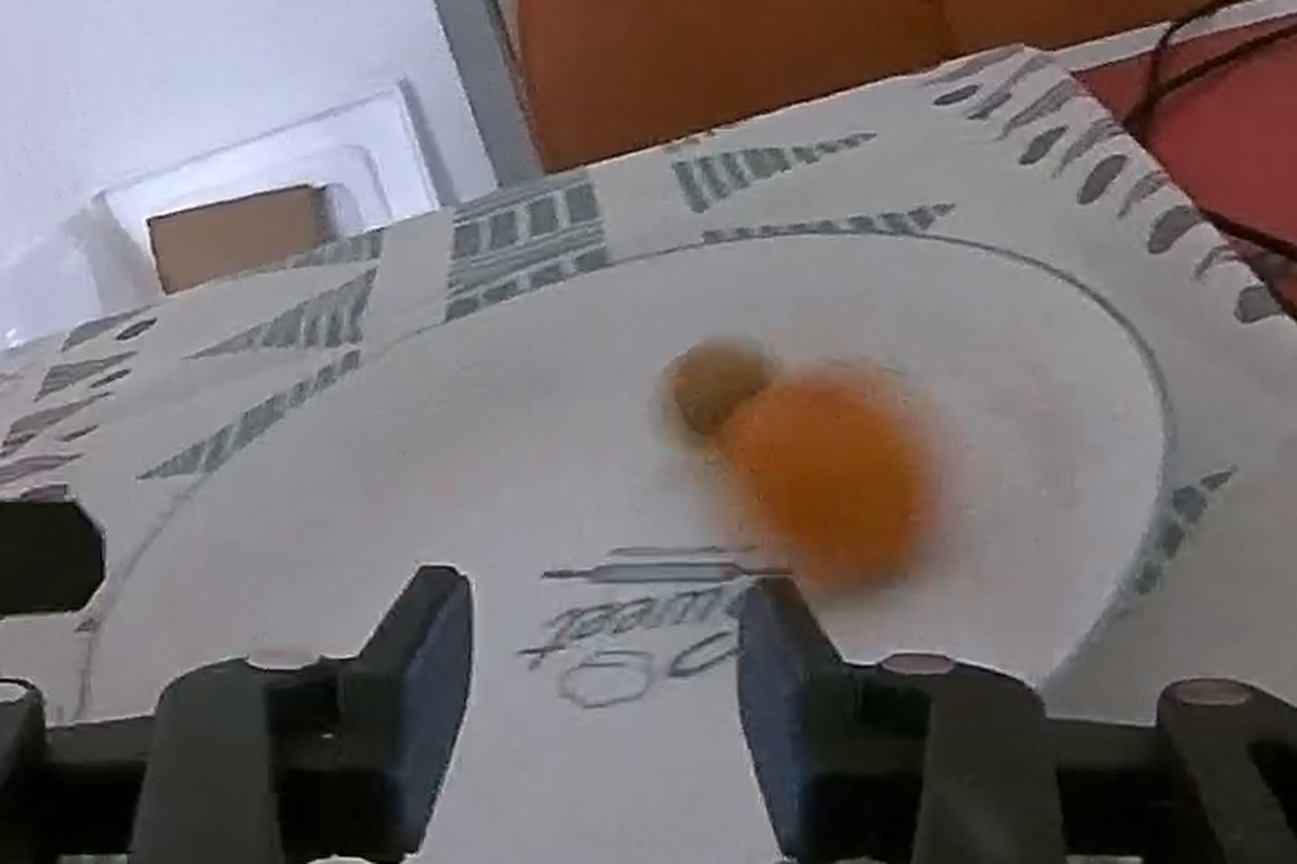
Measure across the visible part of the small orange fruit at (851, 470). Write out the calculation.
Physical size ≈ 3.5 cm
Opposite edges: (762, 524), (921, 429)
Apparent size = √((921 − 762)² + (524 − 429)²) = 185 px
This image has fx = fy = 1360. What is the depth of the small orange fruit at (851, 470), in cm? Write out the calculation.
Distance from the camera = focal length × physical size / apparent size = 1360 × 3.5 / 185 = 25.7 cm
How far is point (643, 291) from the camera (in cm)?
33.1
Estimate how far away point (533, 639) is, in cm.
26.7
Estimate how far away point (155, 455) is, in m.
0.409
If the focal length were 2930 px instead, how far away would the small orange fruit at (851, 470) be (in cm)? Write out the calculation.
Distance from the camera = focal length × physical size / apparent size = 2930 × 3.5 / 185 = 55.4 cm
